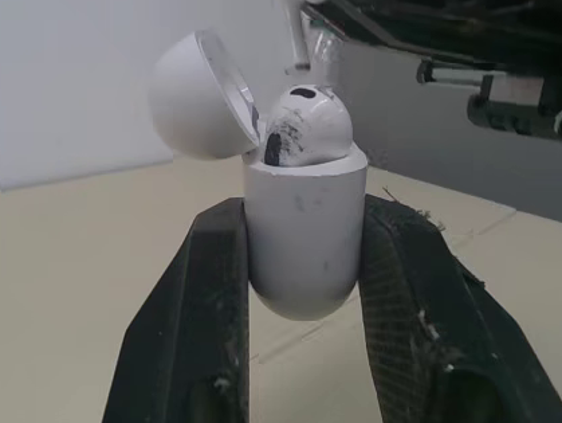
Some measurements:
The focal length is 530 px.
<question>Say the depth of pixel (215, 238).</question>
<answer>8.3 cm</answer>
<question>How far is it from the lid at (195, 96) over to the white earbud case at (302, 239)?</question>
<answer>2.7 cm</answer>
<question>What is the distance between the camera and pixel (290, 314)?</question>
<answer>9.0 cm</answer>
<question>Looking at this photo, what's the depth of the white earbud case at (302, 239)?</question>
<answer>8.3 cm</answer>
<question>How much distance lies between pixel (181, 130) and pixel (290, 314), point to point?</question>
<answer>3.5 cm</answer>
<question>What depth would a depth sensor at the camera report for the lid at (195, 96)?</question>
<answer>7.8 cm</answer>
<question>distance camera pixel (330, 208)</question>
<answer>8.2 cm</answer>
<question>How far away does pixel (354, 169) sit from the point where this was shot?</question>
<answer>8.2 cm</answer>
